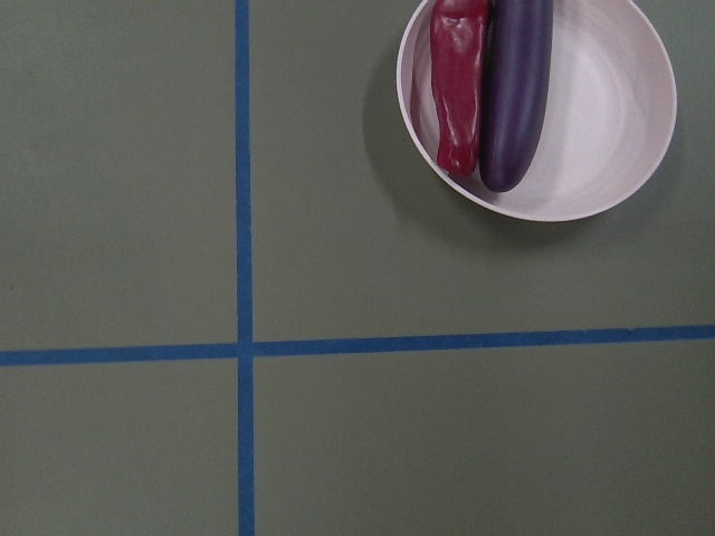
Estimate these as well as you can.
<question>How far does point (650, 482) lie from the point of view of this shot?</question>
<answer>about 354mm</answer>
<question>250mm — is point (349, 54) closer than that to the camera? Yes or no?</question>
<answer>no</answer>
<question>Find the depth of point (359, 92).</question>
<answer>about 376mm</answer>
